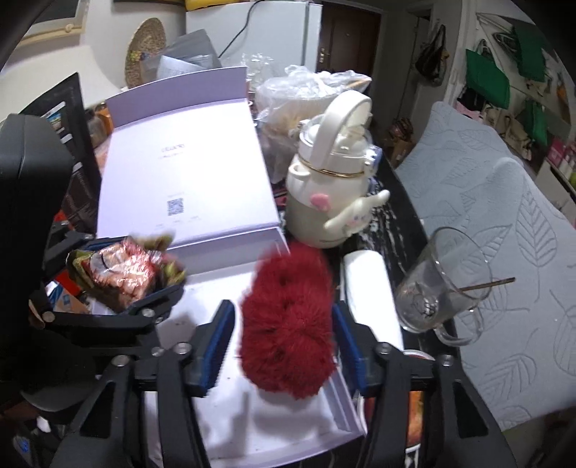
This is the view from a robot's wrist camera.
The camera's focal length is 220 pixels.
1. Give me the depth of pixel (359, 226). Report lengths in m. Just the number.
0.241
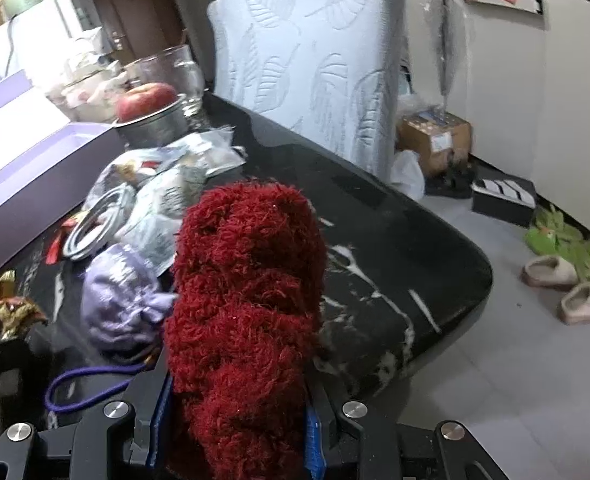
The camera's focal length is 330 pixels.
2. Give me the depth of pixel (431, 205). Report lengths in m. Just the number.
1.390
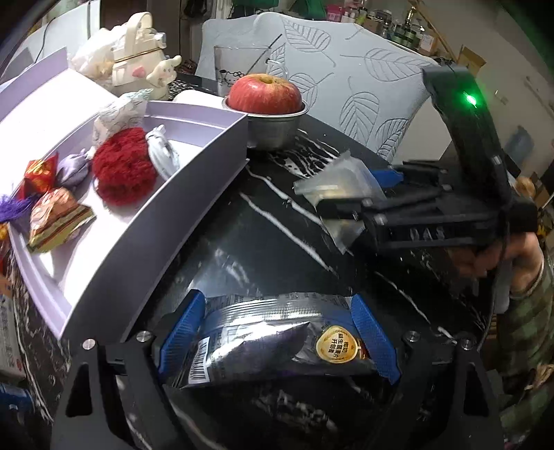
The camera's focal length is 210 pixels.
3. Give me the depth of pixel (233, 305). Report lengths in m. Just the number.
0.112
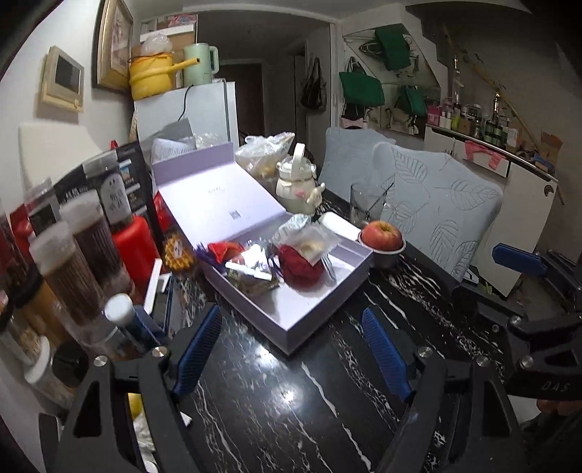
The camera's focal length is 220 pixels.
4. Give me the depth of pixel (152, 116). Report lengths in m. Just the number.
0.767
